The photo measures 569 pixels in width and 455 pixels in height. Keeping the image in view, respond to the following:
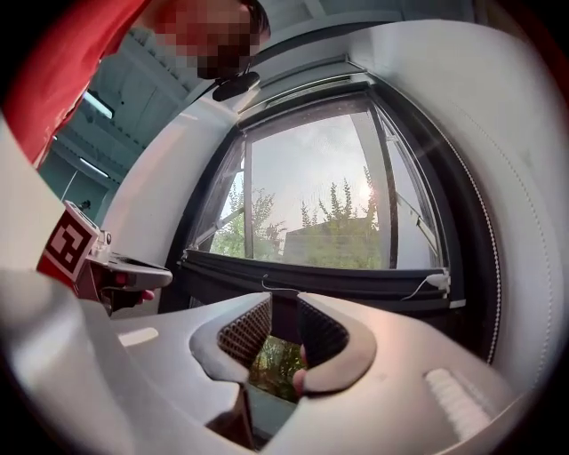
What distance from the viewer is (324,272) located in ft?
0.66

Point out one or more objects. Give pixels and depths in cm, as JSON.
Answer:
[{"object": "dark horizontal bar", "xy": [355, 283], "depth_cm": 17.7}]

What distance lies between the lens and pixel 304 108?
0.50m

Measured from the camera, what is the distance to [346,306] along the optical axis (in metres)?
0.07

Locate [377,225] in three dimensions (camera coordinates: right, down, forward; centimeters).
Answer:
(36.6, -1.3, 46.5)

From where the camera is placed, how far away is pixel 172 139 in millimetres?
361

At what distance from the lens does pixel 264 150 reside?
688 mm

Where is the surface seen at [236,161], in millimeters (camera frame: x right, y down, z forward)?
(-249, -362, 663)

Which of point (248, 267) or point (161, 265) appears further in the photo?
point (161, 265)

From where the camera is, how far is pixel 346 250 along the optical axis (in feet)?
1.70

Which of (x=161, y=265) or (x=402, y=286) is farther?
(x=161, y=265)

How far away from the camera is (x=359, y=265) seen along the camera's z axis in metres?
0.49

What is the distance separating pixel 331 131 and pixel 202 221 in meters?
0.68

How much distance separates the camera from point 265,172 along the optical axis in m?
0.69

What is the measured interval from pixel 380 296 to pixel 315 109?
2.371ft

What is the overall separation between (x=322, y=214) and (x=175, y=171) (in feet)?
1.97

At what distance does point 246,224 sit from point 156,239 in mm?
431

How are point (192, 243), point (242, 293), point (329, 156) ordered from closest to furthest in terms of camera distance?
point (242, 293) < point (192, 243) < point (329, 156)
